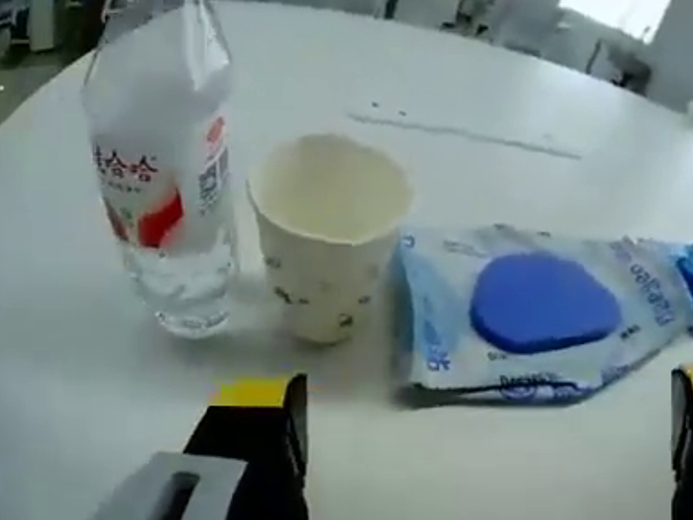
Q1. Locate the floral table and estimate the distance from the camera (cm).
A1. Not in this picture

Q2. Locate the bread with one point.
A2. Not visible

Q3. What is the distance between the camera and the table @ [585, 131]?
A3. 48.1 cm

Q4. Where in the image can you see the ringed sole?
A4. Not found

